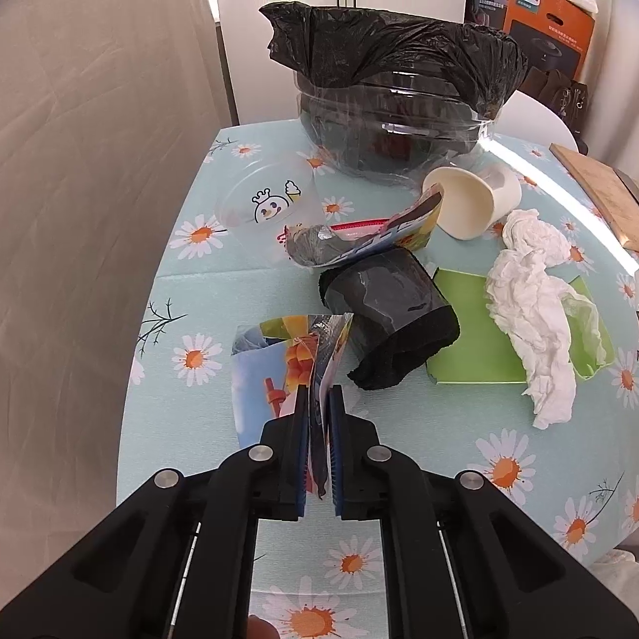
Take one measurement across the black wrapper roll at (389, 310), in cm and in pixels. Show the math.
Physical size ~ 7.5 cm
Endpoints: (370, 256), (411, 370)
Size in the image = sqrt((411 - 370)**2 + (370 - 256)**2) = 121 px
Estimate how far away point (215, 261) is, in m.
0.252
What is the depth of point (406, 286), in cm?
17.0
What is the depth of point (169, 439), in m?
0.179
